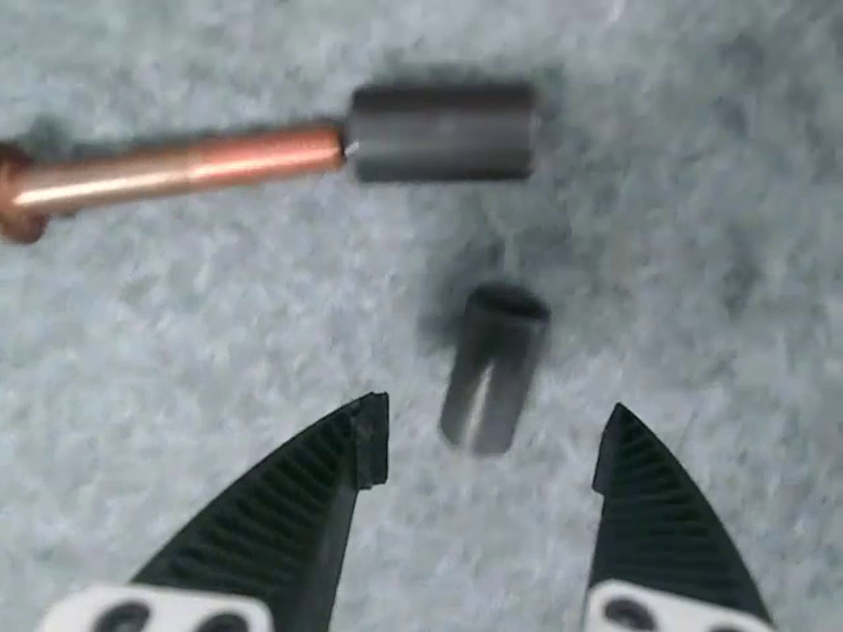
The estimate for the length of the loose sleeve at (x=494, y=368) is 0.039 meters.
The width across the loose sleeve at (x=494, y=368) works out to 0.018 meters.
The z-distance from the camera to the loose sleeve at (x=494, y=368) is 0.127 meters.
